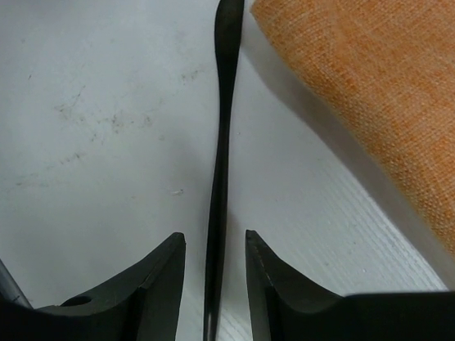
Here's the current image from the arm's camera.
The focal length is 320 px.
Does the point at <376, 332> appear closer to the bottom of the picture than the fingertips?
Yep.
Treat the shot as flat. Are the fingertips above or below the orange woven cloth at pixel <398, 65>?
In the shot, the fingertips are below the orange woven cloth at pixel <398, 65>.
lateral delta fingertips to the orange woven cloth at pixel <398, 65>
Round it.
Looks like 8 cm right.
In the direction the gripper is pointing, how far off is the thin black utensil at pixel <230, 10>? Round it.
10 cm forward.
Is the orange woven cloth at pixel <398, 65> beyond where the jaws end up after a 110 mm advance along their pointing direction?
nope
